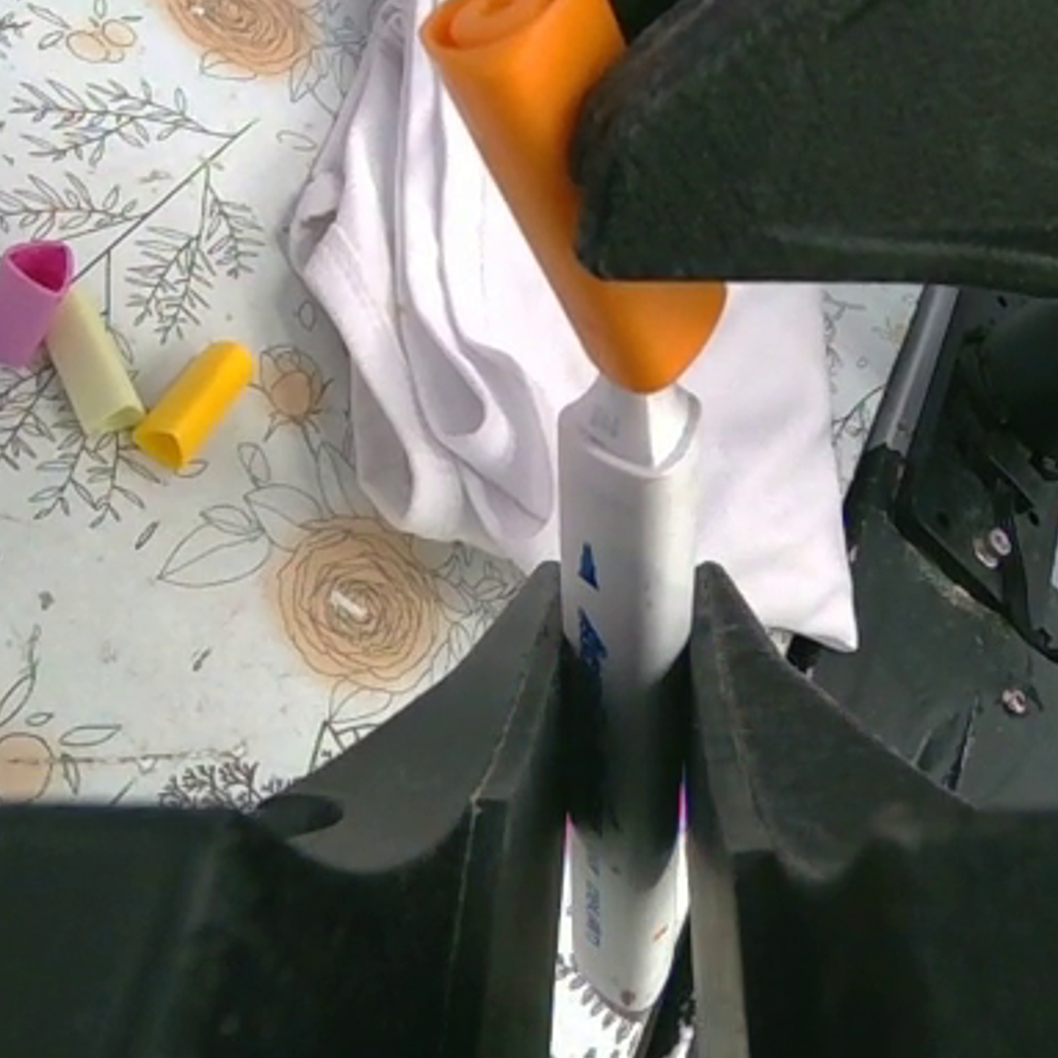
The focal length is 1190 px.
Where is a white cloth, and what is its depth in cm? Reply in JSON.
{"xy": [412, 285], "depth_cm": 29.3}
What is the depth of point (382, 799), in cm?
7.7
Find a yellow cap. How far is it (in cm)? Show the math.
Location: (197, 399)
Edge pixels: (153, 457), (244, 349)
Span in pixels = √((244 - 153)² + (457 - 349)²) = 141 px
Real span ≈ 3.1 cm
Depth = focal length × real span / span in pixels = 1190 × 3.1 / 141 = 26.2 cm
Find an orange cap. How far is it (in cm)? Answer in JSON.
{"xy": [551, 175], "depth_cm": 7.7}
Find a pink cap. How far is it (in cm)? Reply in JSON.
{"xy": [20, 299], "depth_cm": 22.5}
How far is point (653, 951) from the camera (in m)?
0.132
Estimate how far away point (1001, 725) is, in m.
0.384
